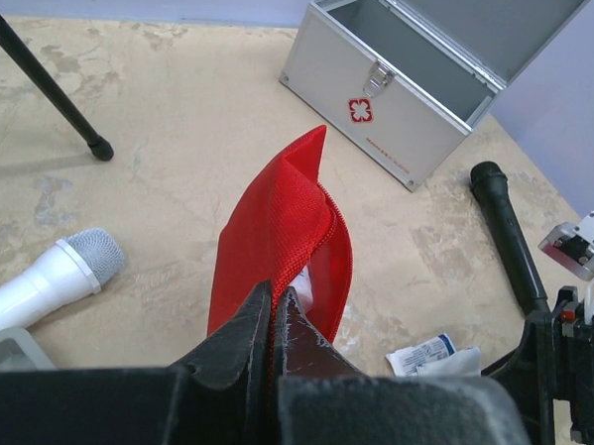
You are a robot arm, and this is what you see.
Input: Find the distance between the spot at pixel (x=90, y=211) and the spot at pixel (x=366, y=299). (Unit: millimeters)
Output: My estimate is 283 millimeters.
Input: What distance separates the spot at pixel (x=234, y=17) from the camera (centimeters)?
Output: About 62.0 centimeters.
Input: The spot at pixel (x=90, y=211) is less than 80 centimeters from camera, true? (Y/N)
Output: Y.
